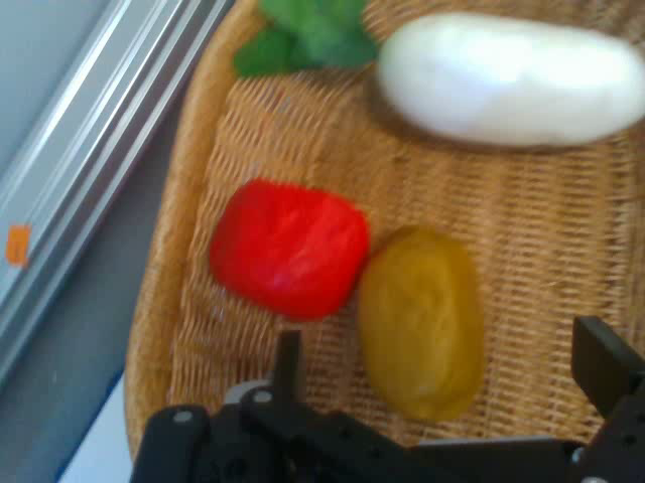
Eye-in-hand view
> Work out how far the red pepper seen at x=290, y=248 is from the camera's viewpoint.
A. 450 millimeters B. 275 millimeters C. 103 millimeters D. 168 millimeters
B.
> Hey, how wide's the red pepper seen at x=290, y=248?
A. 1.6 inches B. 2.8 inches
B.
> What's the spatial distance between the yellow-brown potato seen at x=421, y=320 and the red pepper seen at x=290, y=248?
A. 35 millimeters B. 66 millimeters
B.
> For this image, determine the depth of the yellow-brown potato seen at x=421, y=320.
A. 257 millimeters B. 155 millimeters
A.
